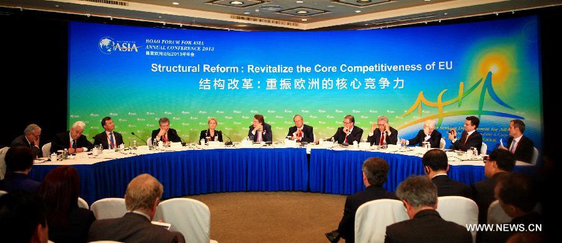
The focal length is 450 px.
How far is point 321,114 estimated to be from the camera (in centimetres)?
926

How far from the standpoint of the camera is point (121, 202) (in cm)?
298

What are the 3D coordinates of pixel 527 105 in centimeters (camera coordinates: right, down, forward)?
(408, -27, 746)

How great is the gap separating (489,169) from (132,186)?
2727mm

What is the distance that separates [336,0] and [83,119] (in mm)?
4773

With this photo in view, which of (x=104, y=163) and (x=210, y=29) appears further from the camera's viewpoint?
(x=210, y=29)

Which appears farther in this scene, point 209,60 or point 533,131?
point 209,60

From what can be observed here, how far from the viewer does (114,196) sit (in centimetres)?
544

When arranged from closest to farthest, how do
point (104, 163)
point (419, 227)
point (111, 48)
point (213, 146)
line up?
point (419, 227) → point (104, 163) → point (213, 146) → point (111, 48)

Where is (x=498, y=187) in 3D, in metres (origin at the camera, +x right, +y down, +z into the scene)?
(1.03, 0.31, 2.13)

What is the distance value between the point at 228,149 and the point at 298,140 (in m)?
1.20

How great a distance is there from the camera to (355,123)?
912 centimetres

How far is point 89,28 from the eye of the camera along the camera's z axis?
7855 mm

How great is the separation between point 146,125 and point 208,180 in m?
2.47

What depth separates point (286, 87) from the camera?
30.3ft

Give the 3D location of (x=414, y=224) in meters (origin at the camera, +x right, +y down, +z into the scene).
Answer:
(0.66, 0.51, 2.21)

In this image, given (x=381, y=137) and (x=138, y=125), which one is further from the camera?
(x=138, y=125)

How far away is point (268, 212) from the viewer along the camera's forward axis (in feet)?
18.7

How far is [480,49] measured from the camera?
794cm

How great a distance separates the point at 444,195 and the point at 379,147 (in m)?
3.24

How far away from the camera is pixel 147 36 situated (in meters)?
8.38

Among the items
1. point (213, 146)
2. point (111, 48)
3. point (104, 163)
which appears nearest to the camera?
point (104, 163)

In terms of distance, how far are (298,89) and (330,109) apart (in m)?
0.76
